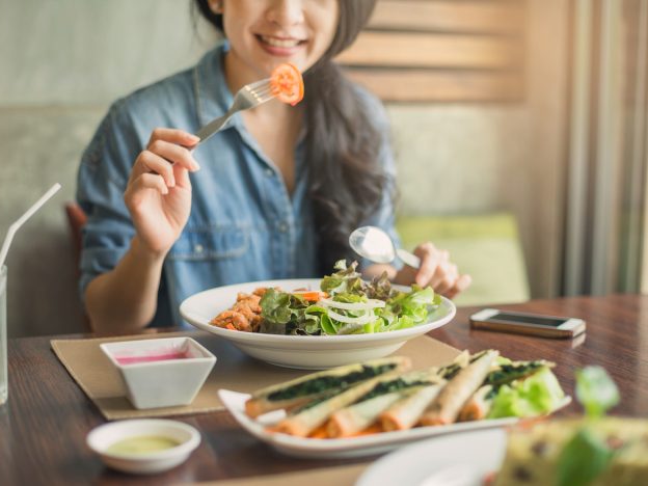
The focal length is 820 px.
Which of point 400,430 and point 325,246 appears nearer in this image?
point 400,430

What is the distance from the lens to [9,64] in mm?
2686

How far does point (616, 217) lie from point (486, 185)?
540 millimetres

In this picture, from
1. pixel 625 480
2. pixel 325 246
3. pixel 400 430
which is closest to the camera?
pixel 625 480

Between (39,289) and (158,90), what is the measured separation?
0.99m

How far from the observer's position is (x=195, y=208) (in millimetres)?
1954

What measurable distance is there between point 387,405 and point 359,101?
1466 millimetres

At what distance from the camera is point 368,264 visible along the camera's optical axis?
80.1 inches

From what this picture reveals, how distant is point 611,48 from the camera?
3242 mm

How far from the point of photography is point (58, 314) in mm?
2699

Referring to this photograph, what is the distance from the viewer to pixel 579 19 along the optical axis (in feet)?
11.1

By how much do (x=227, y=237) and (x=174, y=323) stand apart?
239mm

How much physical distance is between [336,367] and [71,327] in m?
1.80

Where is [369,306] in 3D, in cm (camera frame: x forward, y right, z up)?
(115, 6, -9)

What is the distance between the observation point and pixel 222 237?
196 cm

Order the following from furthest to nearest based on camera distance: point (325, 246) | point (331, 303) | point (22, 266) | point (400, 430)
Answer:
point (22, 266), point (325, 246), point (331, 303), point (400, 430)

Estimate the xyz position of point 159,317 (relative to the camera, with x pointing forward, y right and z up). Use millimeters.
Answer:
(2020, -405, -183)

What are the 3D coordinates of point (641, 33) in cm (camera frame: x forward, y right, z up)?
(304, 118, 78)

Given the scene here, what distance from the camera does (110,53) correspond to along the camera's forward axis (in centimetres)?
282

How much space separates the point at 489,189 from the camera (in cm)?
347

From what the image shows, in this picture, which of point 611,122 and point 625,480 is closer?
point 625,480

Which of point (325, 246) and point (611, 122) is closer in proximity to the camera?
point (325, 246)

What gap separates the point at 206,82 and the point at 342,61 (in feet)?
4.10
